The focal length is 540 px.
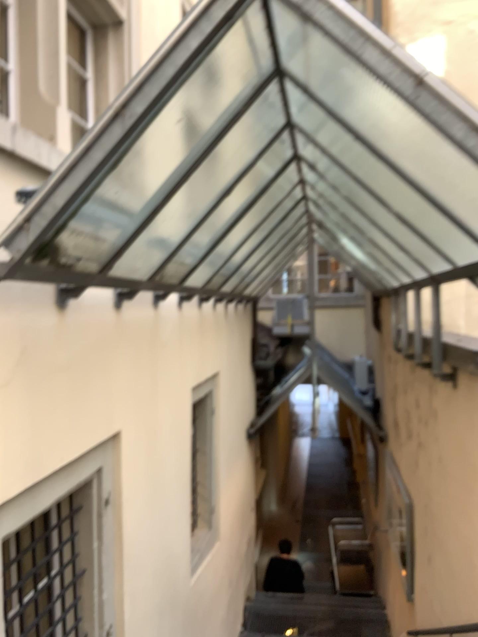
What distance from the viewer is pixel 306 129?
2.54m

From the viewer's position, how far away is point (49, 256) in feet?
5.79

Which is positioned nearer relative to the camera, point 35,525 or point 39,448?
point 39,448

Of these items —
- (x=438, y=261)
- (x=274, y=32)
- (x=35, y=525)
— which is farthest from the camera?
(x=438, y=261)

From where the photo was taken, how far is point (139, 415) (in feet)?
10.3

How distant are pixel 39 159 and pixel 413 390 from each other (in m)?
3.42

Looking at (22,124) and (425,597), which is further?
(425,597)

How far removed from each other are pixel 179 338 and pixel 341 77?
2.62 m

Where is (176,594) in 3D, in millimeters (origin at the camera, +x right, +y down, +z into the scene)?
(-458, 2016, 3898)

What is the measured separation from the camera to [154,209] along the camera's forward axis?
2180 mm

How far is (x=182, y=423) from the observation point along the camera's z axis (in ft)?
13.3

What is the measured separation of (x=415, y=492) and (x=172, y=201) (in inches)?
129

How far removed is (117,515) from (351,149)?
218 cm

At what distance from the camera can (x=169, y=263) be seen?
2896 millimetres

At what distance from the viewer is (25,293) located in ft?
6.35

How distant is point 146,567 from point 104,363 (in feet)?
4.66

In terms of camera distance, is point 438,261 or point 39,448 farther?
point 438,261

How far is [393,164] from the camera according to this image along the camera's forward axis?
6.39 ft

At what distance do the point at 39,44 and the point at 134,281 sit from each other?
1.11m

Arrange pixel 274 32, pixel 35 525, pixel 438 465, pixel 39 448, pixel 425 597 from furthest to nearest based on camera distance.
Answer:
1. pixel 425 597
2. pixel 438 465
3. pixel 35 525
4. pixel 39 448
5. pixel 274 32

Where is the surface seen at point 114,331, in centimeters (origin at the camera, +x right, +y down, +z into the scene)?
(-65, 7, 278)

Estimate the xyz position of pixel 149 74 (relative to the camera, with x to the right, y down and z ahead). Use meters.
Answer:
(-0.25, -0.67, 1.50)

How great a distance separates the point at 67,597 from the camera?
2.58 metres
